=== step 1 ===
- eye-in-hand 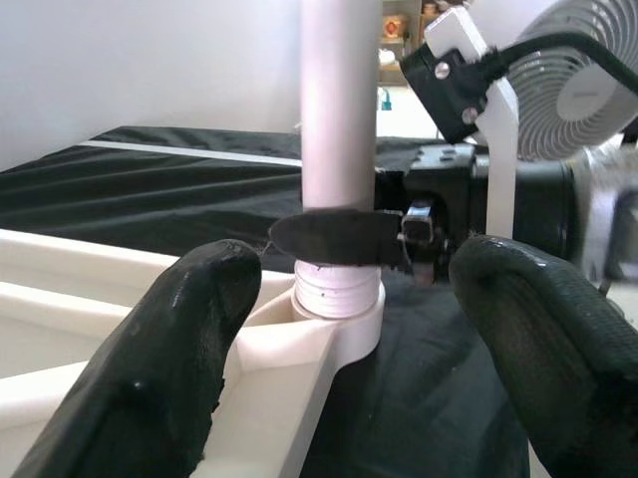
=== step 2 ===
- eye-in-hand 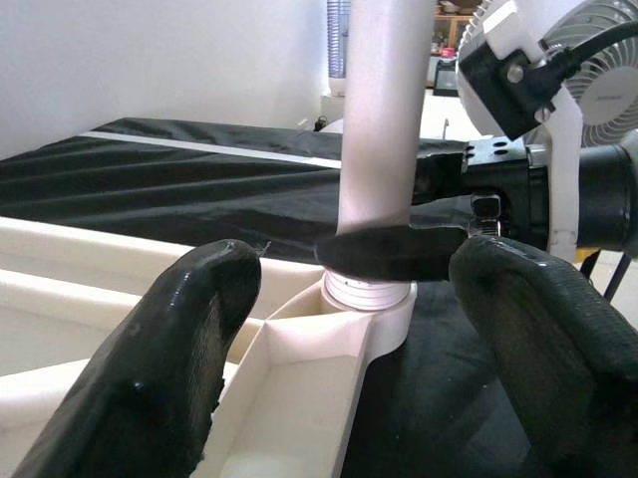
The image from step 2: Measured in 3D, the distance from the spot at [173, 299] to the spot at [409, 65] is 6 inches.
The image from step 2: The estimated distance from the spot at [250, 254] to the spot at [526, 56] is 5 inches.
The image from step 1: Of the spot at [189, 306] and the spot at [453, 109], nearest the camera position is the spot at [189, 306].
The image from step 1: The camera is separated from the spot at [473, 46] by 5 inches.
